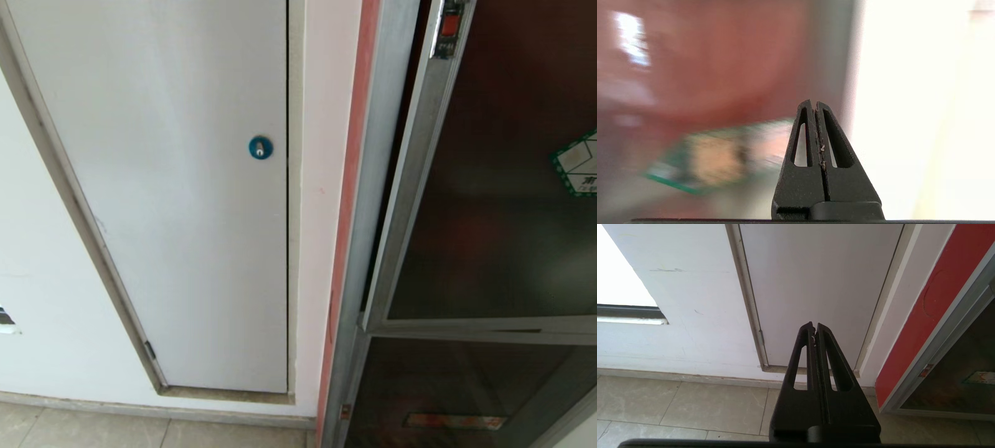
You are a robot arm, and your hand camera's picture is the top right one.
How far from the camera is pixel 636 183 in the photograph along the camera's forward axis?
1.031 feet

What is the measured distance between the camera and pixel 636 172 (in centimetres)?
31.1

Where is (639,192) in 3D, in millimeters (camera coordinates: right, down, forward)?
(-250, 130, 320)

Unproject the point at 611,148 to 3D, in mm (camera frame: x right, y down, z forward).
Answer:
(-264, 53, 286)

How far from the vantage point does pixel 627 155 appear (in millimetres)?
298

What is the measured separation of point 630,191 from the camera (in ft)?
1.033

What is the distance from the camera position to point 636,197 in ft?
1.054

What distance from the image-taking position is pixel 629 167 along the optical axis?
0.304 meters

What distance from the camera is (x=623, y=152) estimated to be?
295 millimetres

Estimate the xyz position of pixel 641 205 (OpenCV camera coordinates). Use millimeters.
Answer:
(-257, 157, 332)

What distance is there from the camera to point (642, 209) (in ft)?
1.099

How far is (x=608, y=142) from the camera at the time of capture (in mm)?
281

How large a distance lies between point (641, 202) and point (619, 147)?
10.4 cm
